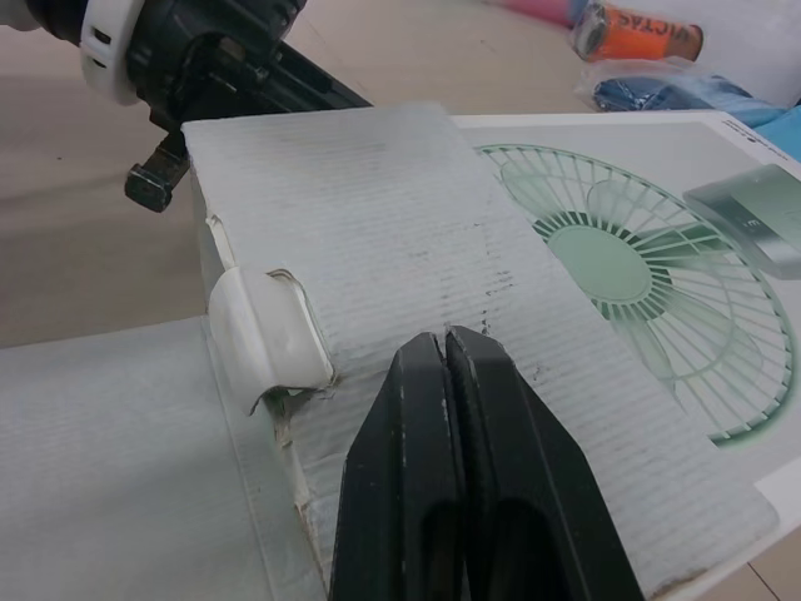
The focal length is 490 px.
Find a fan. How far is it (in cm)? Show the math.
Location: (680, 293)
Endpoints: (566, 152), (778, 414)
Span in the image = √((778 - 566)² + (414 - 152)²) = 337 px
Real span ≈ 10.0 cm
Depth = focal length · real span / span in the image = 490 · 10.0 / 337 = 14.5 cm
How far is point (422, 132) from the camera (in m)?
0.150
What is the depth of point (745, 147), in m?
0.205
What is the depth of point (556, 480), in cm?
6.2
